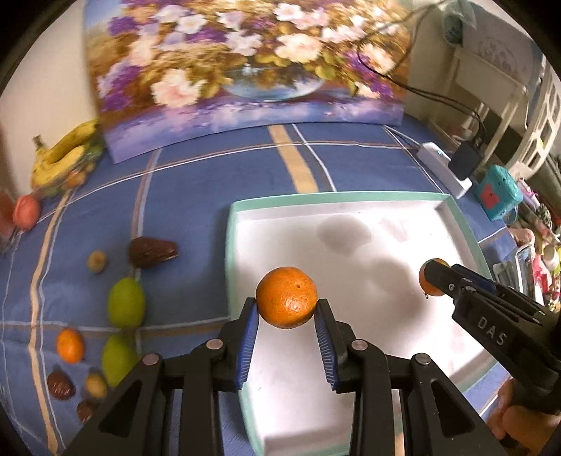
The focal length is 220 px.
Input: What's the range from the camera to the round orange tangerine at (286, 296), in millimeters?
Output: 105 millimeters.
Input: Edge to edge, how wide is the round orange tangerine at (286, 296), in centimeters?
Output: 3.3 centimeters.
